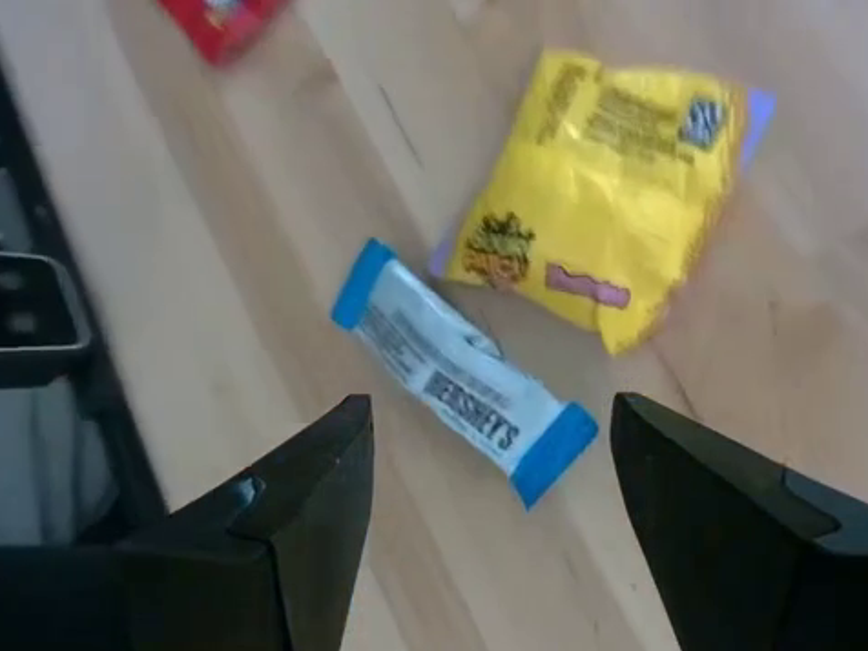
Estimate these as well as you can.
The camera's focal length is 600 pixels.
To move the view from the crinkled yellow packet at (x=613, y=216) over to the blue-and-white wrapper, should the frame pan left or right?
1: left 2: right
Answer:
1
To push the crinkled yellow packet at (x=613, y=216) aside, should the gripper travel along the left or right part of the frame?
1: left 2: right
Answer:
2
